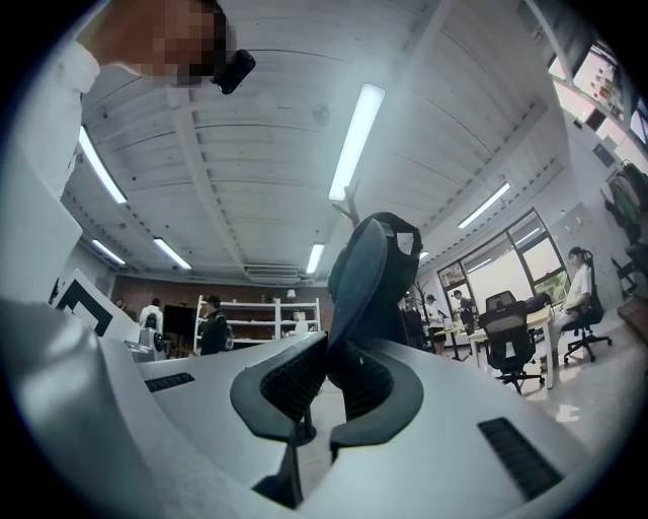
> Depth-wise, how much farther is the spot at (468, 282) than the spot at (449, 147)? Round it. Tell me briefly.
By about 190 cm.
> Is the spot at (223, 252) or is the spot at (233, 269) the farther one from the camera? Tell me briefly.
The spot at (233, 269).
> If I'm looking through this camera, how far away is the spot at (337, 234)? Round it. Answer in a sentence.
The depth is 245 cm.
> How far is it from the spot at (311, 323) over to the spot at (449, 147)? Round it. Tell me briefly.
~397 cm
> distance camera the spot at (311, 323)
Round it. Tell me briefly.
Somewhere near 335 cm.
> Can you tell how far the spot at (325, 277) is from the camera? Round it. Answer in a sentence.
Its depth is about 415 cm.
